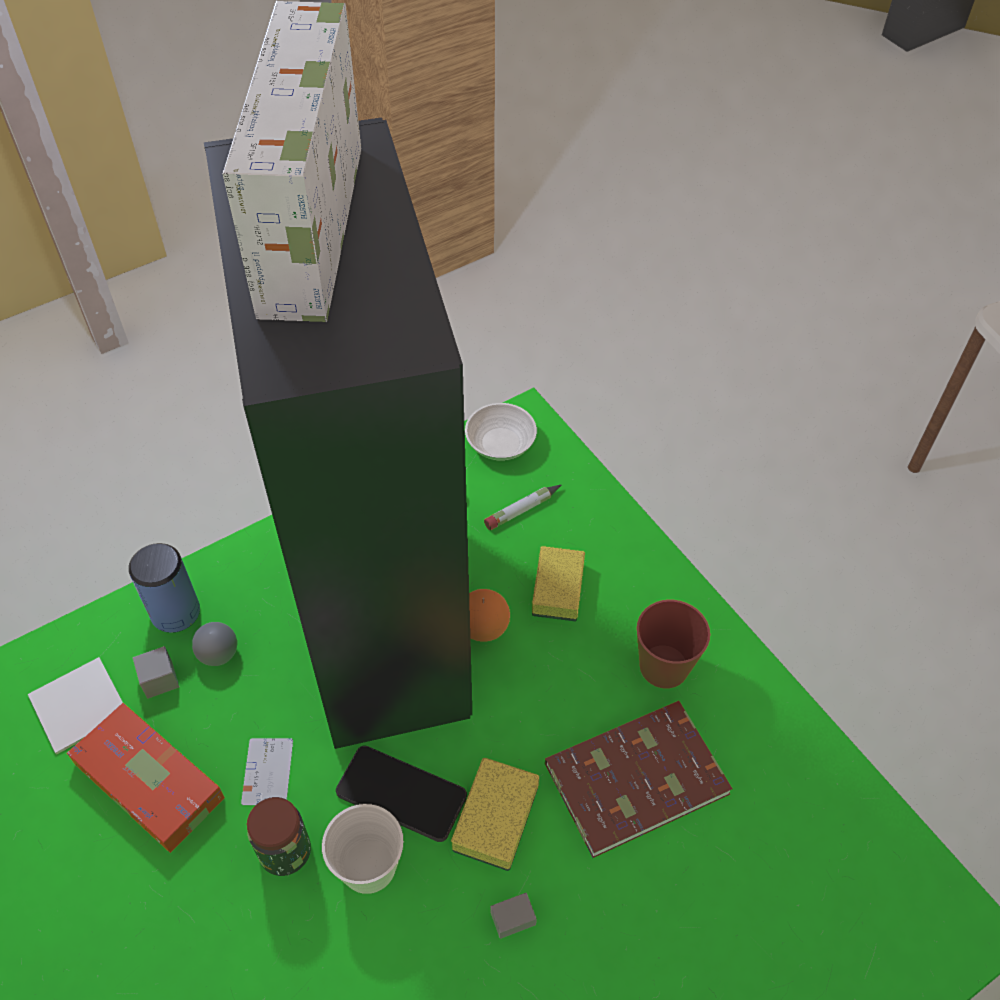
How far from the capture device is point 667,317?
9.020 feet

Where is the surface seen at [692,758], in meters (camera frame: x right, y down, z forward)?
(0.236, 0.316, 1.372)

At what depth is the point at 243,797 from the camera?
1.356 metres

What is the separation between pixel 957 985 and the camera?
1.235 metres

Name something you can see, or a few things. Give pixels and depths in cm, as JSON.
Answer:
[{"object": "sponge", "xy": [495, 814], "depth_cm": 131.1}, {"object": "jar", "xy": [278, 836], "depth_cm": 122.9}]

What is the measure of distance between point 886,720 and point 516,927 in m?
1.120

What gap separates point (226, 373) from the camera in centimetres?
262.8

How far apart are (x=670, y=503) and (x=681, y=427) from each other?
219mm

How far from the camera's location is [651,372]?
103.92 inches

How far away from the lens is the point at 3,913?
1.273 m

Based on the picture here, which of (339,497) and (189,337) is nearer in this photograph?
(339,497)

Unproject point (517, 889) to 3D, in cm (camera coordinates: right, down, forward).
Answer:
(2.0, 44.9, 129.3)

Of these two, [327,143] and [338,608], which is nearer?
[327,143]

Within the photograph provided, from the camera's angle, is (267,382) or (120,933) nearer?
(267,382)

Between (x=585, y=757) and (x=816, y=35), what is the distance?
290.0cm

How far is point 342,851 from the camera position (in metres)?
1.299

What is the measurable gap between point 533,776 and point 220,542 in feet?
1.851

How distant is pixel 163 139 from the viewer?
315.8 centimetres
